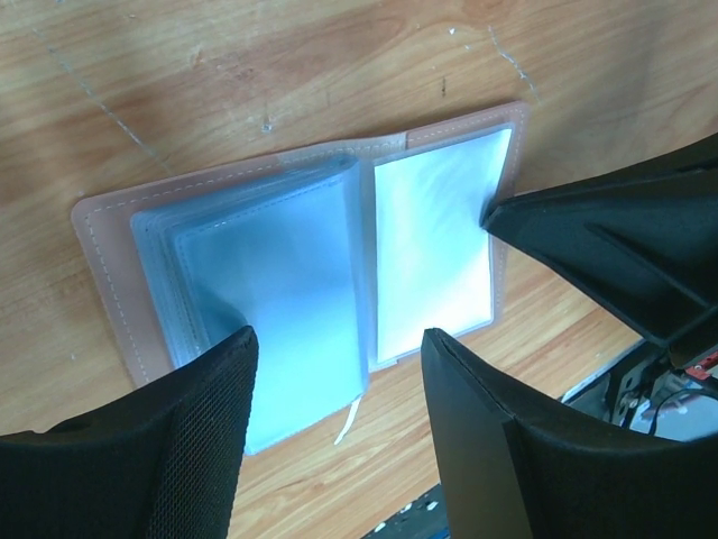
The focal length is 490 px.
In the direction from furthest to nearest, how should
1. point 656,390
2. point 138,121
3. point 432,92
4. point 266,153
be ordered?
point 656,390
point 432,92
point 266,153
point 138,121

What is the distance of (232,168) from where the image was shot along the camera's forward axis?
14.0 cm

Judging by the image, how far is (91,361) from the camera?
0.472 feet

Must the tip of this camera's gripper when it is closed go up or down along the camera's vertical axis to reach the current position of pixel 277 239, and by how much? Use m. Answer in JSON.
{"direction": "up", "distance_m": 0.029}

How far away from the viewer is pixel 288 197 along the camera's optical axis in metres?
0.141

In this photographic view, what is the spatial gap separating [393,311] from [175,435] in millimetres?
134

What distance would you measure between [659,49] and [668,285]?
110 millimetres

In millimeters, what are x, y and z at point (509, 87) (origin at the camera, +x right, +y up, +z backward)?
(56, 67, -182)

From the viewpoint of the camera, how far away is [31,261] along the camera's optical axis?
122 mm

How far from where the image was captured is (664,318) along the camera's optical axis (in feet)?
0.606

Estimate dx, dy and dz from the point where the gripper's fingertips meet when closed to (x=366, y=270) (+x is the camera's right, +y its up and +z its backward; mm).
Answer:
(10, 20, -33)

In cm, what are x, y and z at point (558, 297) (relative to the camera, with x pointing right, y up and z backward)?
(11.0, -1.5, -27.3)

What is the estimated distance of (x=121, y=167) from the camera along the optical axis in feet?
0.406

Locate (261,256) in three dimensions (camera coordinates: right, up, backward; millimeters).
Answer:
(-29, 4, -143)

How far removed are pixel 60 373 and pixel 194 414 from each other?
0.079 m

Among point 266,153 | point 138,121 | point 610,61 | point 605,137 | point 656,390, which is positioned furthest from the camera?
point 656,390

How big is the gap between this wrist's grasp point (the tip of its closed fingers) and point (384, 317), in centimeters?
5.6

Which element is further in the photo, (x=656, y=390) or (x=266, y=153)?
(x=656, y=390)

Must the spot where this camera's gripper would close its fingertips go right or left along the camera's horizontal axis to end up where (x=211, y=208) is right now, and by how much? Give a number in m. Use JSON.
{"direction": "left", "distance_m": 0.034}

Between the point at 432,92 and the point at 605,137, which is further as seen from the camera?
the point at 605,137

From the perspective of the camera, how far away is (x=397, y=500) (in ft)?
0.942

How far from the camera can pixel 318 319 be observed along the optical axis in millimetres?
165

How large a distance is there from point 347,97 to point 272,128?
0.085 ft

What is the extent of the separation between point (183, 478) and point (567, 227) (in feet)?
0.513

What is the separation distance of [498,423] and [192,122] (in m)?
0.105

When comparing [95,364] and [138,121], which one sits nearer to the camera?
[138,121]

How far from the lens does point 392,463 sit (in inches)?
10.41
